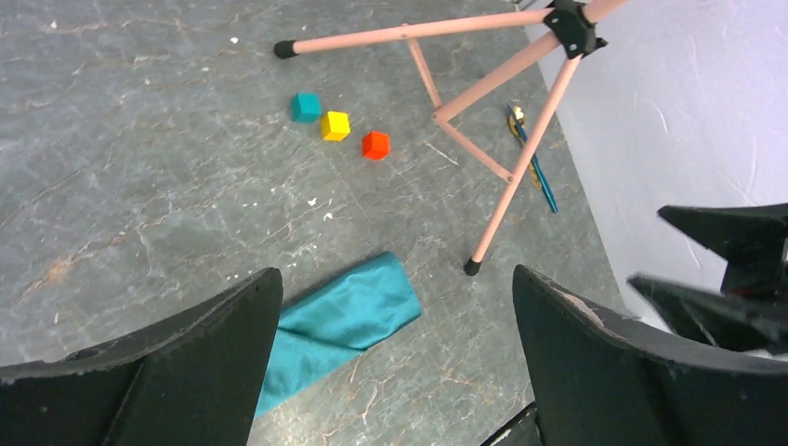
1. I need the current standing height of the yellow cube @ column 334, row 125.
roughly 0.026m
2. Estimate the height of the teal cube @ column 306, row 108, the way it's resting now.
roughly 0.026m
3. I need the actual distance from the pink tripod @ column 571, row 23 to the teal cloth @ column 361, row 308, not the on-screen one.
roughly 0.357m
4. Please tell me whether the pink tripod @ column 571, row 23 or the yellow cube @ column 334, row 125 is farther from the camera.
the yellow cube
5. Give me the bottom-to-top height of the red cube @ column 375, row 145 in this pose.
roughly 0.026m
